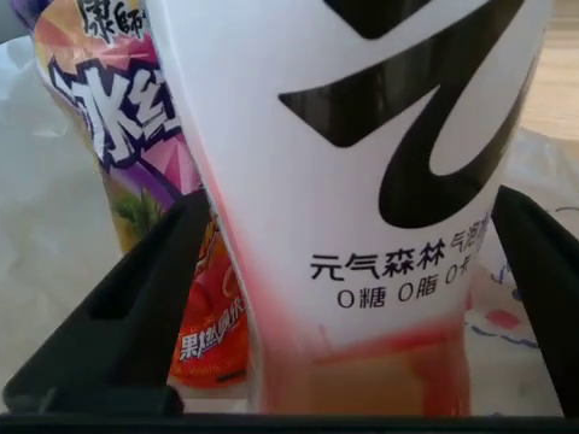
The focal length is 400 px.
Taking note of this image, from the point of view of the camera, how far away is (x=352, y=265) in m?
0.07

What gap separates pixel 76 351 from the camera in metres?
0.07

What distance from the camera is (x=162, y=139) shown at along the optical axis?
0.12 meters

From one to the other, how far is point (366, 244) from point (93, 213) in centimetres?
16.9

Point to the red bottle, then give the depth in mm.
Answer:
(120, 133), 117 mm

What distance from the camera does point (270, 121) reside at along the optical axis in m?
0.06

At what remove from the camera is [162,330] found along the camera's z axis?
87 mm

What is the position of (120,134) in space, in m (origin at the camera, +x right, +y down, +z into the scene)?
(-0.048, -0.024, 0.118)

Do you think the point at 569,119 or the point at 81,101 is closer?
the point at 81,101

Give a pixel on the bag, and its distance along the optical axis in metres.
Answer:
[11,241], 0.177 metres

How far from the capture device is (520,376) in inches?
6.11

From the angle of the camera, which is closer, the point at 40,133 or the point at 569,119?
the point at 40,133

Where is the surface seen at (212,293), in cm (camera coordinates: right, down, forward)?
(-2.9, 2.9, 15.2)

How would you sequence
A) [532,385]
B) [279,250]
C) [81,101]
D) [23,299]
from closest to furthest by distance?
[279,250] → [81,101] → [532,385] → [23,299]

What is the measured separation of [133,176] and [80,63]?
0.113 feet

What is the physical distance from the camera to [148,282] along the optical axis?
0.09 m

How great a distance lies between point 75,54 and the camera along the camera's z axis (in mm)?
105

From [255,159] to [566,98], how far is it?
1.365 ft
